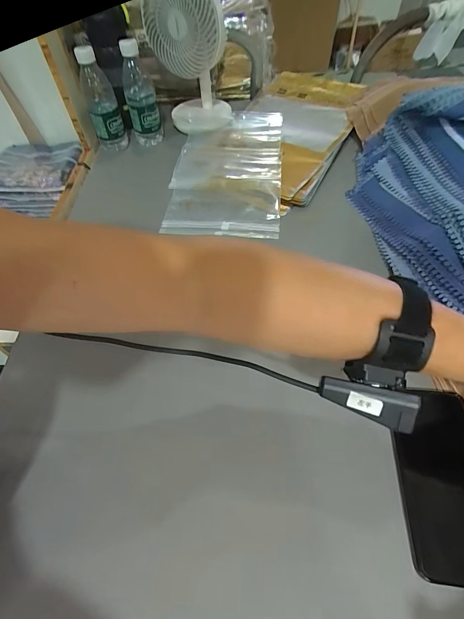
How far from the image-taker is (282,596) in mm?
272

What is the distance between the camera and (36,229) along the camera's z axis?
0.182 metres

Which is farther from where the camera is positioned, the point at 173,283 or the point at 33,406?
the point at 33,406

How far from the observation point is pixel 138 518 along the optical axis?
302 mm

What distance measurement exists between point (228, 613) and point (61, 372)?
291 millimetres

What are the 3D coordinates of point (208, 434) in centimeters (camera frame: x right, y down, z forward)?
(-2.5, 13.5, 34.4)

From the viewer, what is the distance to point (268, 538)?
0.294 meters

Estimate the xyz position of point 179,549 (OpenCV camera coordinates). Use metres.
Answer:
(-0.047, 0.217, 0.290)

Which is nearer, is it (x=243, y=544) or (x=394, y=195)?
(x=243, y=544)

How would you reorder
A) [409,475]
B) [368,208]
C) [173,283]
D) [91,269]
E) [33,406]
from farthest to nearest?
[368,208] → [409,475] → [33,406] → [173,283] → [91,269]

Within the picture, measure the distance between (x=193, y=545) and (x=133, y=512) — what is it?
0.211 ft

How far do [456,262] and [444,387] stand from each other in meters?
0.148

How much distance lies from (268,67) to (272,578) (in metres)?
1.172

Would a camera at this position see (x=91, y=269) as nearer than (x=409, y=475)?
Yes

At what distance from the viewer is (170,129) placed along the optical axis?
2.432ft

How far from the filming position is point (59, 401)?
1.216 ft

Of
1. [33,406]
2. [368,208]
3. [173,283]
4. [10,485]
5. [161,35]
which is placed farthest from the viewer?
[161,35]

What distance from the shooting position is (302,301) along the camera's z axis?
210 millimetres

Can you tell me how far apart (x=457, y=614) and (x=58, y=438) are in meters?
0.400

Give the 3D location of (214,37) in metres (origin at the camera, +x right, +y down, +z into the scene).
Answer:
(-0.031, -0.476, 0.561)

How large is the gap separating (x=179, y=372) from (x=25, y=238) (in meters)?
0.232

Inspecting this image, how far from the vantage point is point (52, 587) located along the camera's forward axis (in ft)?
0.911

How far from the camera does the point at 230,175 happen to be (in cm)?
58.6
